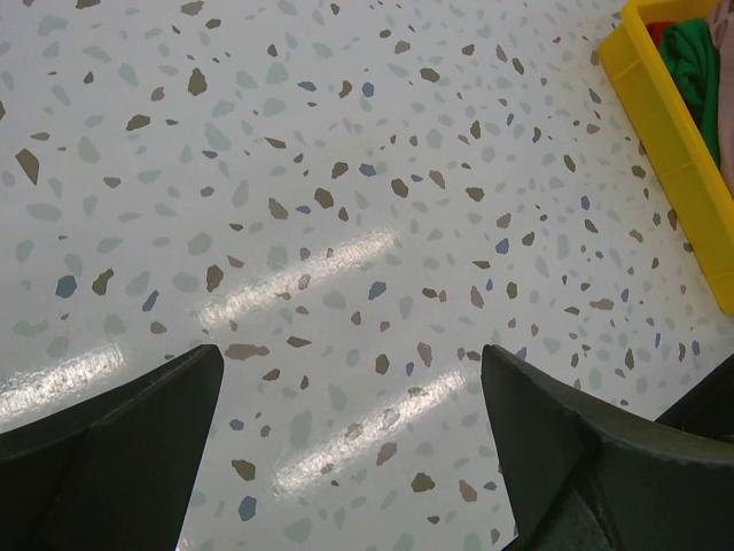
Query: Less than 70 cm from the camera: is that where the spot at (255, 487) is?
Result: Yes.
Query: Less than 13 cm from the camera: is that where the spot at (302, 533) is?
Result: No.
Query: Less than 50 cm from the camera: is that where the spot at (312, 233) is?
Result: Yes.
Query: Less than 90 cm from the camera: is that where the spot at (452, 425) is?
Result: Yes.
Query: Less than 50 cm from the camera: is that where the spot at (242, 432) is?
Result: Yes.
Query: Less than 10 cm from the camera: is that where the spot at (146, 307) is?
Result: No.
